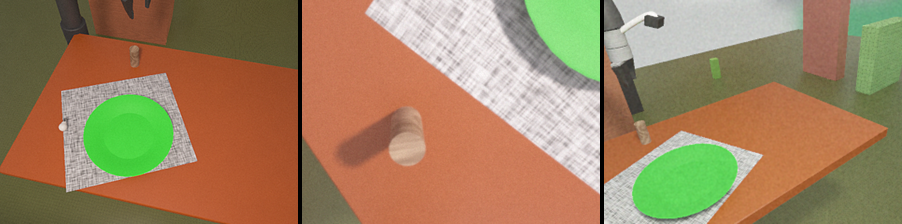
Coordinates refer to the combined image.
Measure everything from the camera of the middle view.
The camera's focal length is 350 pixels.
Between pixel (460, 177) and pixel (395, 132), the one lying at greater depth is pixel (460, 177).
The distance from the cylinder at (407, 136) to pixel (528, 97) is 0.13 metres.
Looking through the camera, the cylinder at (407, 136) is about 0.27 metres away.
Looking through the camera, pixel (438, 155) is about 0.35 metres away.
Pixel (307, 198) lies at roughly 1.24 metres from the camera.
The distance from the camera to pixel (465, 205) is 0.37 metres.
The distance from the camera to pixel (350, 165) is 0.34 metres.
